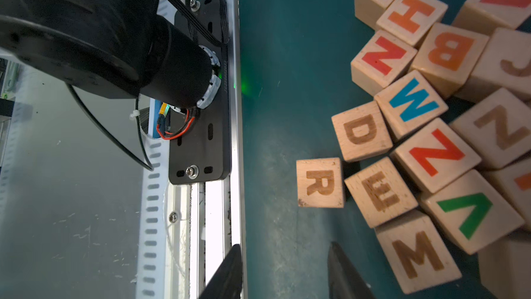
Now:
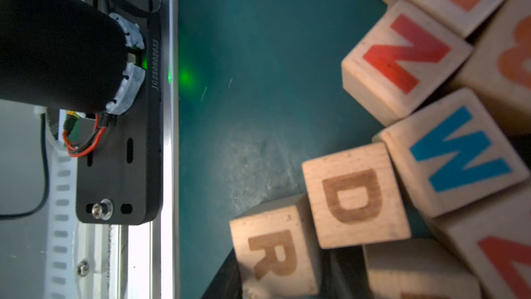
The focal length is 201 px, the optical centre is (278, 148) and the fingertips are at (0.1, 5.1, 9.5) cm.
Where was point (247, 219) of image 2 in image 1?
[307, 160]
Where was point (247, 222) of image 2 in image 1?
[307, 162]
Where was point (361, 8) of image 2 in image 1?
[360, 34]
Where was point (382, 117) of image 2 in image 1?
[373, 90]
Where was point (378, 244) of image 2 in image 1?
[373, 156]
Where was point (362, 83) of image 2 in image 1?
[362, 72]
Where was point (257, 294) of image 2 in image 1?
[306, 202]
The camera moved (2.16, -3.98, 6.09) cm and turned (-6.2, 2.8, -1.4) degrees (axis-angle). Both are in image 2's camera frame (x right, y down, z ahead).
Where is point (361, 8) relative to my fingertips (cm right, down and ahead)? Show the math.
Same point in image 1: (360, 34)
Lens distortion: small
Without the rotation = (360, 34) rotated by (6.2, -2.8, 1.4) degrees = (357, 8)
Disparity in x = 357 − 361 = -4 px, too small to triangulate
Depth by eye ≈ 10.3 cm
Right of the camera ≈ 4.3 cm
Down from the camera ≈ -6.7 cm
Offset = (right, down, depth) − fingertips = (4.3, -6.7, 10.3) − (0.1, 5.1, 9.5) = (4.2, -11.8, 0.8) cm
Would the fingertips close on that exact spot? no
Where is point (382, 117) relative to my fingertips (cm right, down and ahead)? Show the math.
Same point in image 1: (373, 90)
Lens distortion: small, but non-square pixels can throw off triangulation
Depth by eye ≈ 8.5 cm
Right of the camera = (x − centre x) × depth ÷ focal length = (382 − 278) × 8.5 ÷ 201 = 4.4 cm
Down from the camera = (y − centre y) × depth ÷ focal length = (117 − 148) × 8.5 ÷ 201 = -1.3 cm
Offset = (right, down, depth) − fingertips = (4.4, -1.3, 8.5) − (0.1, 5.1, 9.5) = (4.3, -6.4, -1.0) cm
Would the fingertips close on that exact spot? no
